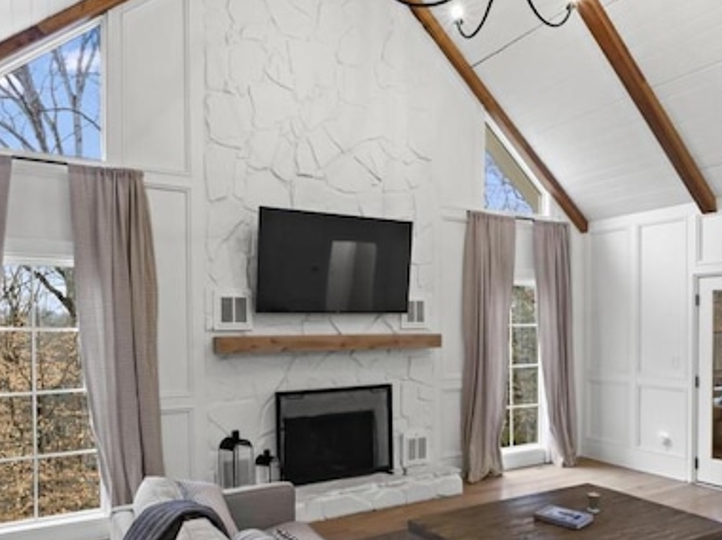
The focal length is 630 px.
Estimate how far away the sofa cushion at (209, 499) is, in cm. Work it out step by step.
Opposite edges: (176, 480), (238, 532)
Physical size ≈ 35.4 cm
Size in pixels = √((238 - 176)² + (532 - 480)²) = 81 px
Depth = focal length × physical size / size in pixels = 630 × 35.4 / 81 = 275.3 cm
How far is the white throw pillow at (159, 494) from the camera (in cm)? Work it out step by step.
Opposite edges: (131, 506), (178, 486)
Physical size ≈ 21.5 cm
Size in pixels = √((178 - 131)² + (506 - 486)²) = 51 px
Depth = focal length × physical size / size in pixels = 630 × 21.5 / 51 = 265.6 cm
